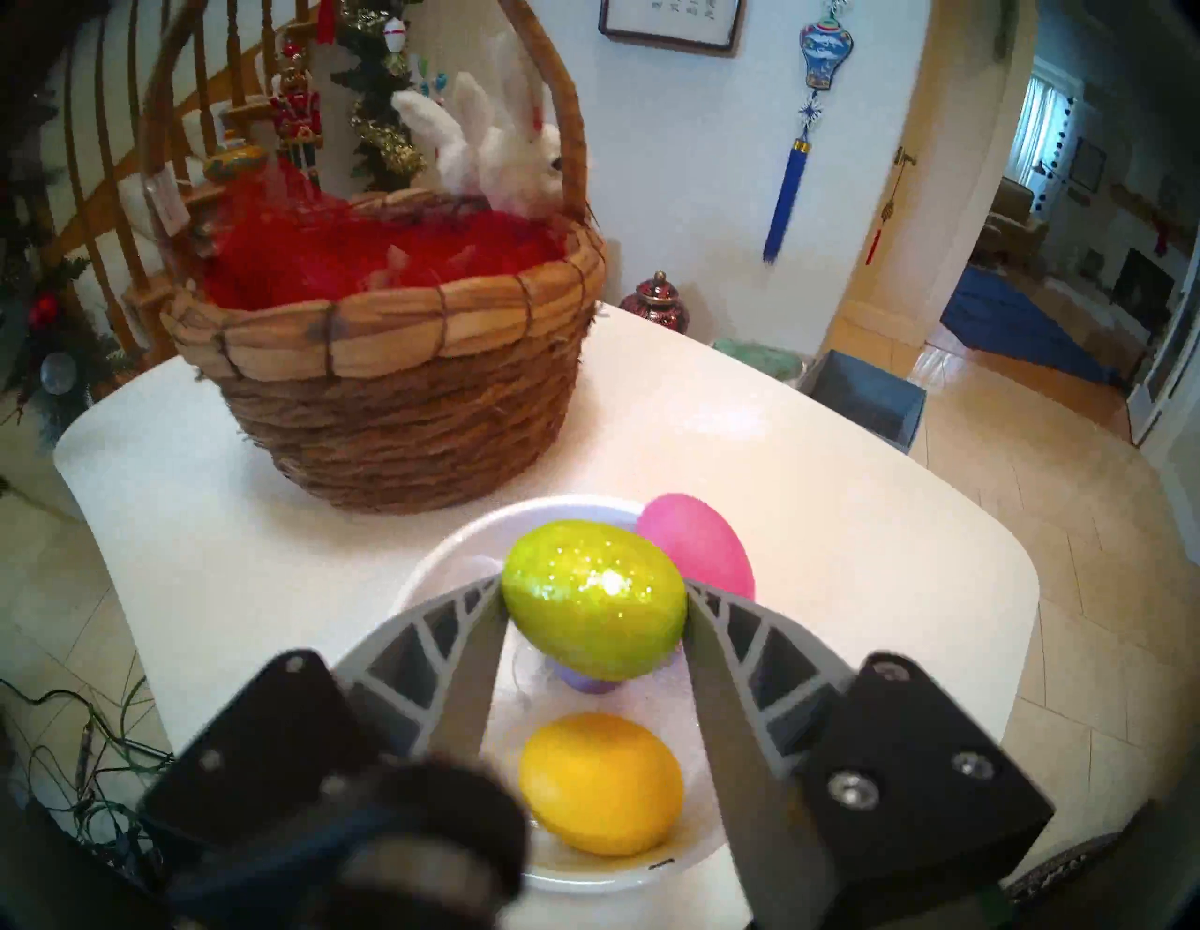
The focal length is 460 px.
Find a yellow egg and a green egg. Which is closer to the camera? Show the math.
Yellow egg: pixel (602, 783), depth ~ 12.0 cm
Green egg: pixel (593, 592), depth ~ 9.5 cm
Compare the depths: 9.5 < 12.0
Closer: green egg
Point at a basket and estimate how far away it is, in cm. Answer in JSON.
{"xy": [406, 398], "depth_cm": 18.7}
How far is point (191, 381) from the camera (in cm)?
33.1
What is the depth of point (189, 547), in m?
0.221
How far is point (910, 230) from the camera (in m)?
1.941
